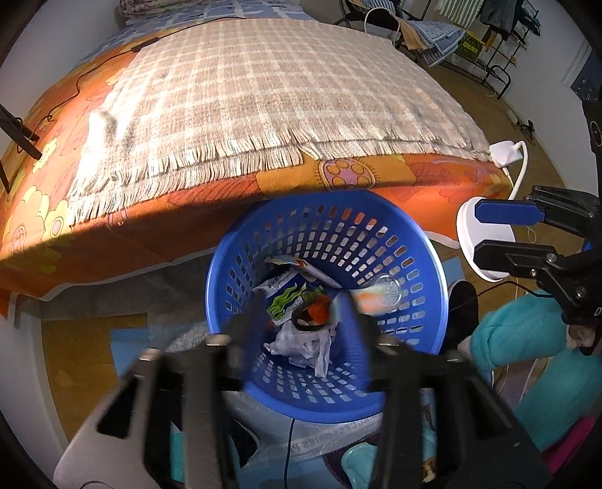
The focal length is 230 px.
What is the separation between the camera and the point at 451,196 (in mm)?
293

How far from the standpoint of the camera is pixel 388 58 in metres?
0.368

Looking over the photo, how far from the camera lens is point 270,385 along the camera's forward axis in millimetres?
191

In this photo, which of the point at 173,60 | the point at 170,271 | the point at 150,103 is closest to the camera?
the point at 150,103

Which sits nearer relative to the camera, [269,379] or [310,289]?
[269,379]

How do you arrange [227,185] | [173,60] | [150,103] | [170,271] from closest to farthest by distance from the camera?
[227,185]
[150,103]
[173,60]
[170,271]

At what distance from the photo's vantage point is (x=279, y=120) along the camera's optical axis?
0.689 ft

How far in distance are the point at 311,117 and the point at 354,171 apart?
0.261ft

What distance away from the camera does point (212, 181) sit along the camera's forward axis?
0.572ft

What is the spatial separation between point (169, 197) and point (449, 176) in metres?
0.298

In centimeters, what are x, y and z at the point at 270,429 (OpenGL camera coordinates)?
(-5.7, -34.8, -33.1)

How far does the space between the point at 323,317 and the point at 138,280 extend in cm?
38.8

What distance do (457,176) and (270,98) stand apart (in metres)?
0.245

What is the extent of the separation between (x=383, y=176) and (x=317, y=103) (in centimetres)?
11.4

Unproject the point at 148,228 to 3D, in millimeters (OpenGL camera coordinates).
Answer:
(-135, 14, -173)

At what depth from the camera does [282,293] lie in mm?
371

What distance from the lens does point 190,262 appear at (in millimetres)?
443

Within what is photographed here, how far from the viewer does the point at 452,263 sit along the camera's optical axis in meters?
0.518

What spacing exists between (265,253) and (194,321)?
22.8 centimetres

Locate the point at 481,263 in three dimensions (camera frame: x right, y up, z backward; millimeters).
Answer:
(177, -20, -178)

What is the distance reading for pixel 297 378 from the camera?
0.293 meters

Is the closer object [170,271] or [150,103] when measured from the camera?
[150,103]

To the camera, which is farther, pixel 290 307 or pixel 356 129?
pixel 290 307
